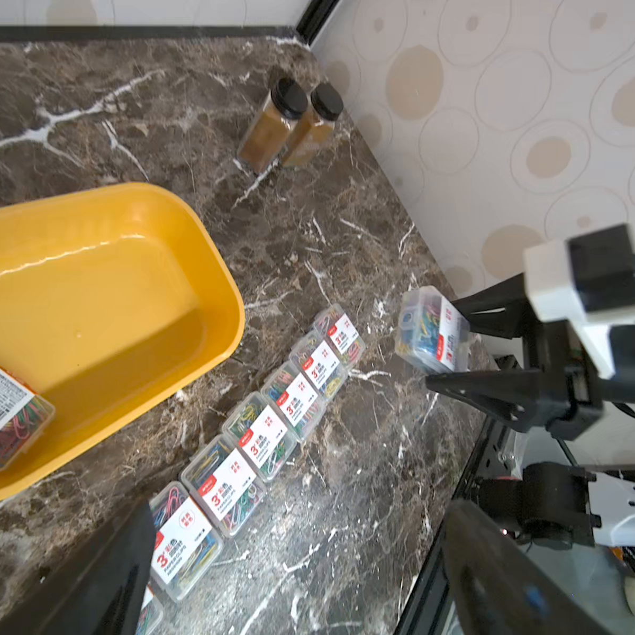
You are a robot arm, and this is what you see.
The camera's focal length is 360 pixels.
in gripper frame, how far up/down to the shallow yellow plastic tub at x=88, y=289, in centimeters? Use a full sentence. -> The up/down offset of the shallow yellow plastic tub at x=88, y=289 from the tool axis, in the tool frame, is 3.4 cm down.
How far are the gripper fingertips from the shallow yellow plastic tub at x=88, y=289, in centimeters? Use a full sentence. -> The gap between the jaw tips and the shallow yellow plastic tub at x=88, y=289 is about 29.9 cm.
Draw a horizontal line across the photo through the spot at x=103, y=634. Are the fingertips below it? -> No.
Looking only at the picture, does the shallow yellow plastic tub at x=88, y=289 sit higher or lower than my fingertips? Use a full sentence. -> The shallow yellow plastic tub at x=88, y=289 is higher in the picture.
